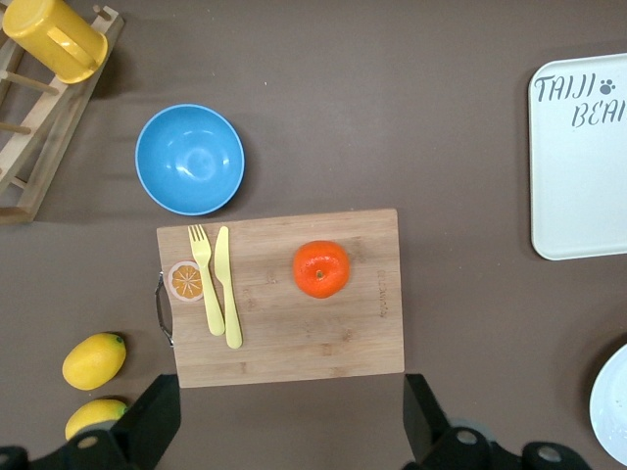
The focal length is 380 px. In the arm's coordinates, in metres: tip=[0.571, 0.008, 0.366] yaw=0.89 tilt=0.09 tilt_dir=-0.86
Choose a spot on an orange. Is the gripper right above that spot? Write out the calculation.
Orange: pixel (320, 266)
Where the gripper would land: (312, 241)
Offset right in the image ≈ 0.011 m
Offset up in the image ≈ -0.026 m
Image right, in the arm's axes = (cos(yaw), sin(yaw)) = (cos(0.89), sin(0.89)) = (0.629, 0.777)
Image up, in the arm's axes = (-sin(yaw), cos(yaw)) = (-0.777, 0.629)
Move = offset right * image right + offset up * image up = 0.011 * (0.629, 0.777) + (-0.026) * (-0.777, 0.629) = (0.027, -0.008) m
Goal = tip + move = (0.571, 0.008) + (0.027, -0.008) = (0.598, 0.000) m
Length of the move = sqrt(0.027^2 + (-0.008)^2) = 0.028 m
Lined up (within 0.02 m)? 0.028 >= 0.02, so no
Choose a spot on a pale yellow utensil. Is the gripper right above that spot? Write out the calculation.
Pale yellow utensil: pixel (201, 249)
Where the gripper would land: (312, 241)
Offset right in the image ≈ -0.153 m
Offset up in the image ≈ -0.012 m
Image right, in the arm's axes = (cos(yaw), sin(yaw)) = (cos(0.89), sin(0.89)) = (0.629, 0.777)
Image up, in the arm's axes = (-sin(yaw), cos(yaw)) = (-0.777, 0.629)
Move = offset right * image right + offset up * image up = -0.153 * (0.629, 0.777) + (-0.012) * (-0.777, 0.629) = (-0.087, -0.126) m
Goal = tip + move = (0.571, 0.008) + (-0.087, -0.126) = (0.484, -0.118) m
Length of the move = sqrt((-0.087)^2 + (-0.126)^2) = 0.153 m
Lined up (within 0.02 m)? 0.153 >= 0.02, so no
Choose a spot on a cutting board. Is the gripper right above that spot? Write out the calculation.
Cutting board: pixel (301, 337)
Where the gripper would land: (312, 241)
Offset right in the image ≈ -0.020 m
Offset up in the image ≈ -0.142 m
Image right, in the arm's axes = (cos(yaw), sin(yaw)) = (cos(0.89), sin(0.89)) = (0.629, 0.777)
Image up, in the arm's axes = (-sin(yaw), cos(yaw)) = (-0.777, 0.629)
Move = offset right * image right + offset up * image up = -0.020 * (0.629, 0.777) + (-0.142) * (-0.777, 0.629) = (0.098, -0.105) m
Goal = tip + move = (0.571, 0.008) + (0.098, -0.105) = (0.669, -0.097) m
Length of the move = sqrt(0.098^2 + (-0.105)^2) = 0.144 m
Lined up (within 0.02 m)? 0.144 >= 0.02, so no
